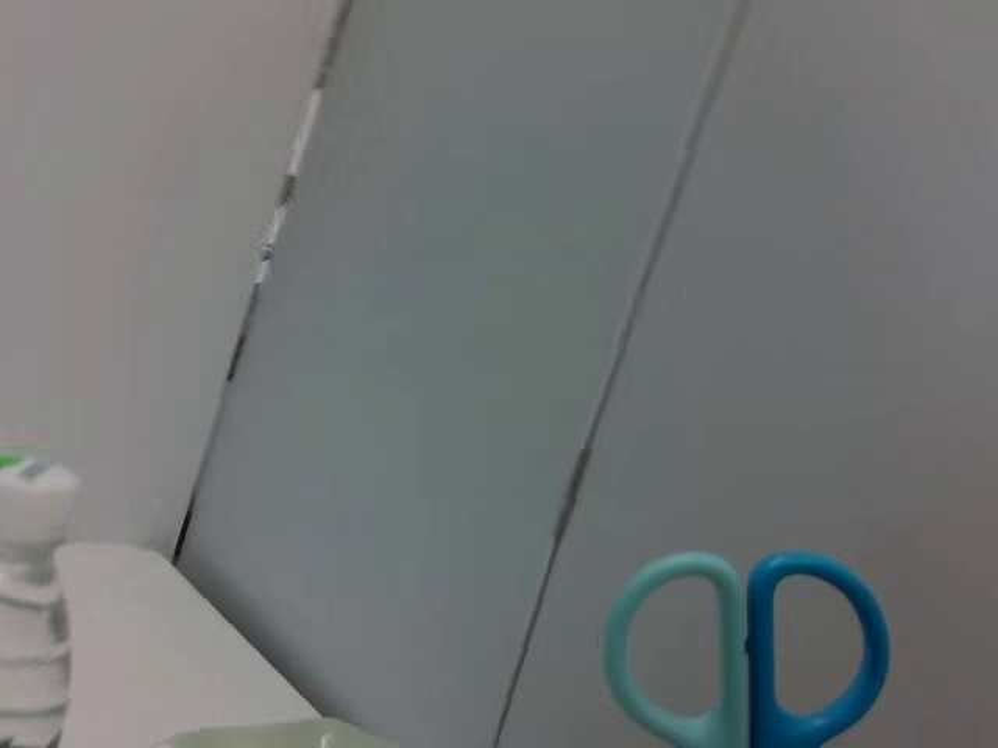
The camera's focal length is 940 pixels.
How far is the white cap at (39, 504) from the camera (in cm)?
28.3
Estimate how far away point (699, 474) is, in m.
0.41
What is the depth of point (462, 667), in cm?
50.5
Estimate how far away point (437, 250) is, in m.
0.59
